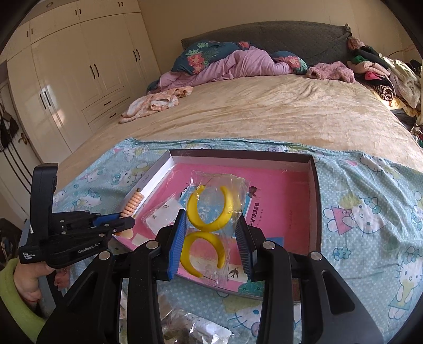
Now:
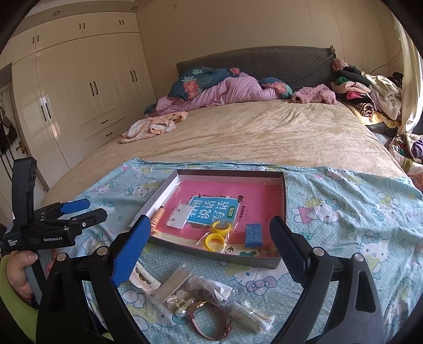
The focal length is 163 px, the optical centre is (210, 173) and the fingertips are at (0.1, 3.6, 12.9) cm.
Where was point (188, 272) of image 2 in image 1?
[169, 305]
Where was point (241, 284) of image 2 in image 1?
[245, 326]
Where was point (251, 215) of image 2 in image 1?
[267, 219]
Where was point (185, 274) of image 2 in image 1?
[166, 307]
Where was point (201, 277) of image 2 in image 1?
[187, 315]
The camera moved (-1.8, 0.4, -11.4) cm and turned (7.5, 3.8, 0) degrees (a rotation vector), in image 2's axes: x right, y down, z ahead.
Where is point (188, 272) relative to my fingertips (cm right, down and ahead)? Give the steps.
Same point in image 1: (169, 305)
Lens distortion: too large to triangulate
Depth by eye ≈ 21.8 cm
Right of the camera ≈ -3.4 cm
Down from the camera ≈ 15.3 cm
Offset = (right, down, depth) - fingertips = (-3.4, 15.3, 21.8) - (0.1, 3.6, 12.9) = (-3.5, 11.7, 8.9) cm
Would the fingertips close on that exact spot? no
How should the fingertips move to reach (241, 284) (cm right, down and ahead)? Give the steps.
Same point in image 1: (245, 326)
Lens distortion: too large to triangulate
Depth by eye ≈ 20.8 cm
Right of the camera ≈ 4.9 cm
Down from the camera ≈ 17.3 cm
Offset = (right, down, depth) - fingertips = (4.9, 17.3, 20.8) - (0.1, 3.6, 12.9) = (4.8, 13.7, 7.9) cm
Would the fingertips close on that exact spot? no
